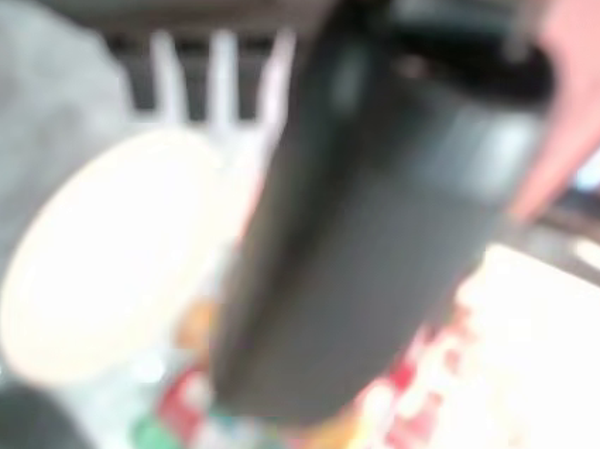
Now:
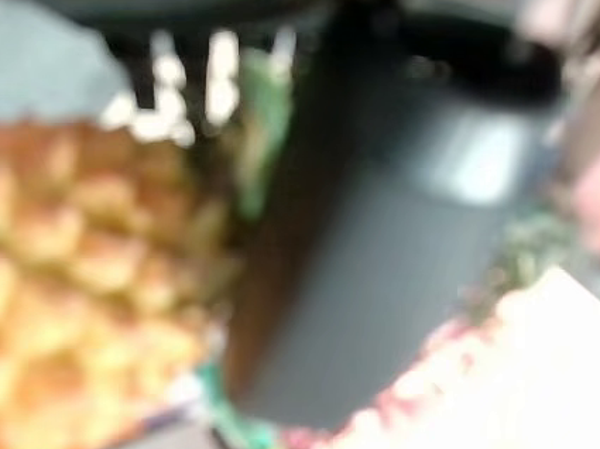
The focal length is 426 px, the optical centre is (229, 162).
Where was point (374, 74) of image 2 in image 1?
on the gripper
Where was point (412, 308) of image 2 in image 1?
on the gripper
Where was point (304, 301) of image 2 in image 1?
on the gripper
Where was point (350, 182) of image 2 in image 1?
on the gripper
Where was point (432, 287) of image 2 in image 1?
on the gripper
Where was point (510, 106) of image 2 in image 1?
on the gripper
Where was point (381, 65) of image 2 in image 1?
on the gripper
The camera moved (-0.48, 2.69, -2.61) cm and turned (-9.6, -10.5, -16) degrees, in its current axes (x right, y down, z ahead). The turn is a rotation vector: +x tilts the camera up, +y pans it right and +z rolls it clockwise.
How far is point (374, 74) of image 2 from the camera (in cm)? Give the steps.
Match in image 1: it moves with the camera, so can't triangulate
Depth: about 4.6 cm
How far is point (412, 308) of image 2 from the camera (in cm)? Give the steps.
Match in image 1: it moves with the camera, so can't triangulate
Depth: about 5.5 cm
